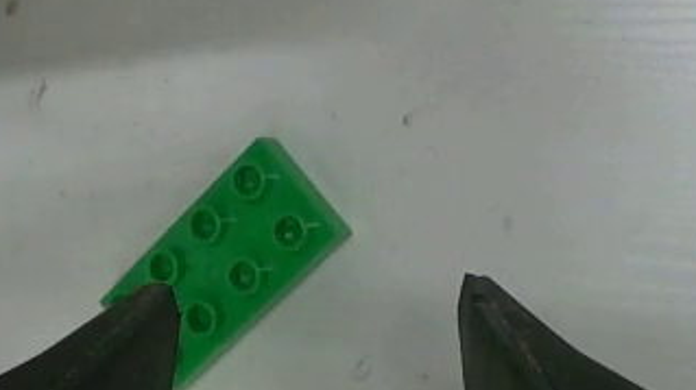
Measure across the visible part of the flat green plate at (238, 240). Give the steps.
Physical size ≈ 3.1 cm
Edges: (179, 216), (268, 310)
Size in the image = √((268 − 179)² + (310 − 216)²) = 129 px
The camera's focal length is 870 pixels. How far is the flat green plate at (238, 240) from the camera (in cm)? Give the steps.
Depth = focal length × physical size / size in the image = 870 × 3.1 / 129 = 20.9 cm
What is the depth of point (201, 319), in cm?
21.2
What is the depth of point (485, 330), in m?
0.12
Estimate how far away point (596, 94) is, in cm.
18.6
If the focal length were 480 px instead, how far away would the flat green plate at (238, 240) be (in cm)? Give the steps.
Depth = focal length × physical size / size in the image = 480 × 3.1 / 129 = 11.5 cm
